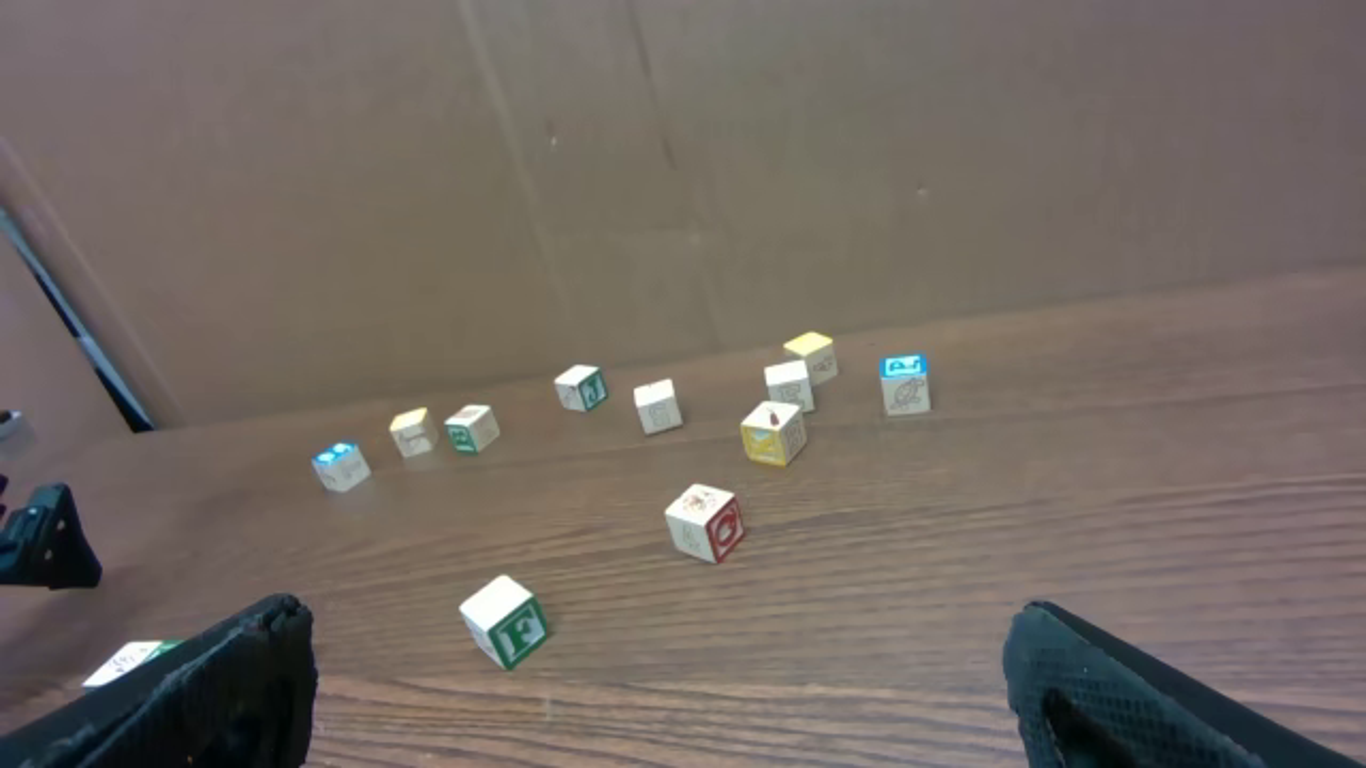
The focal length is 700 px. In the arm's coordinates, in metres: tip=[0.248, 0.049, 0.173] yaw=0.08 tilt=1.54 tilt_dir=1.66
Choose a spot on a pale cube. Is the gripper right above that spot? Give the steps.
Pale cube: at (504, 617)
Going straight down, the gripper lands: below the picture
Error right in the picture: about -0.131 m
Error up in the picture: about 0.189 m
Picture right, in the arm's axes = (cos(yaw), sin(yaw)) = (cos(0.08), sin(0.08)) = (0.997, 0.080)
Picture up, in the arm's axes = (-sin(yaw), cos(yaw)) = (-0.080, 0.997)
Move = error right * picture right + error up * picture up = -0.131 * (0.997, 0.080) + 0.189 * (-0.080, 0.997) = (-0.146, 0.178) m
Target = tip + move = (0.248, 0.049) + (-0.146, 0.178) = (0.102, 0.227) m
Distance to move = sqrt((-0.146)^2 + 0.178^2) = 0.230 m
Lined up (within 0.02 m)? 0.230 >= 0.02, so no
